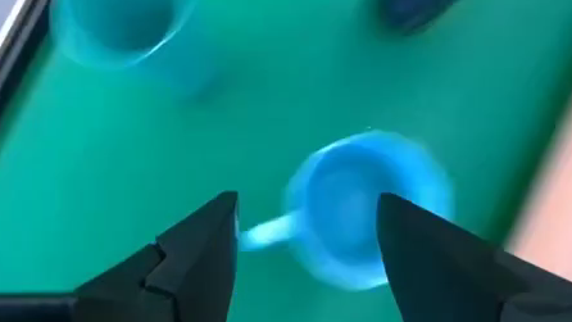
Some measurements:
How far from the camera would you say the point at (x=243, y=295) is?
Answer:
34.3 centimetres
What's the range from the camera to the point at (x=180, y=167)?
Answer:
35.2 centimetres
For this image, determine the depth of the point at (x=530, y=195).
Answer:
34.2 centimetres
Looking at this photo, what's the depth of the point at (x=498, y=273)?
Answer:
6.6 centimetres
